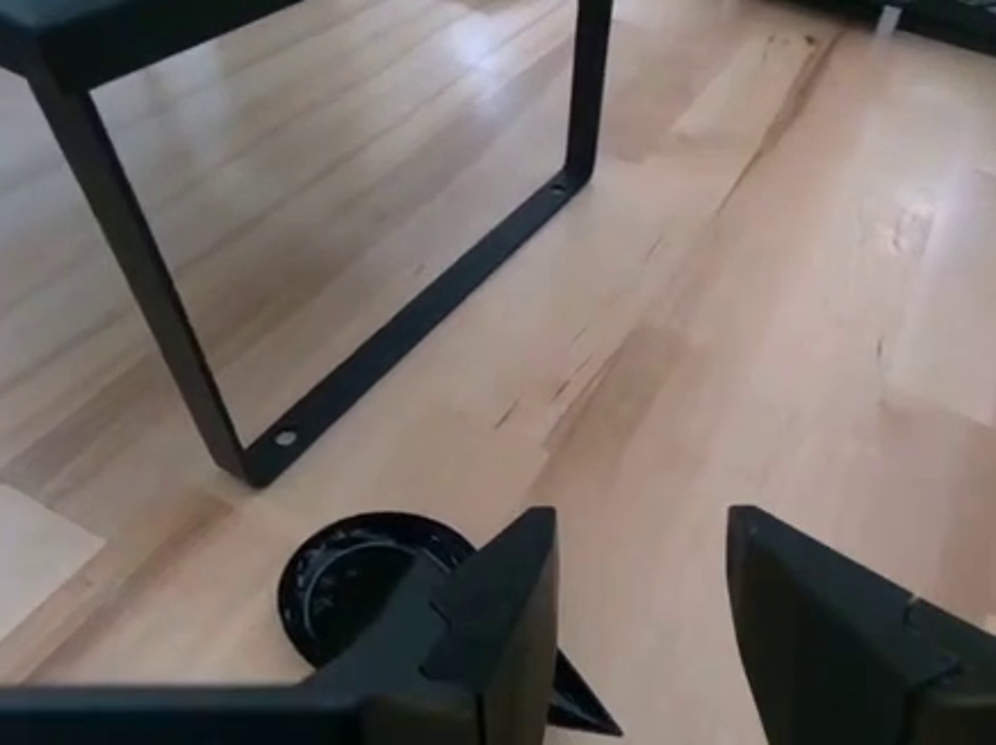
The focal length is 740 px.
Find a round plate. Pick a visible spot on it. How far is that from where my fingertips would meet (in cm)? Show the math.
Where the fingertips would meet: at (648, 547), depth ≈ 11.0 cm
Round plate: at (354, 559), depth ≈ 20.1 cm
Ahead = object depth − fingertip depth = 20.1 − 11.0 = 9.1 cm
Right of the fingertips ≈ -7.2 cm
Down from the fingertips ≈ 1.9 cm
Distance = √(ahead² + right² + down²) = √(9.1² + (-7.2)² + 1.9²) = 11.8 cm
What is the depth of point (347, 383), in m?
0.255
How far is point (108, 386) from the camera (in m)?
0.244
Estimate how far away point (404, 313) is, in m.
0.279
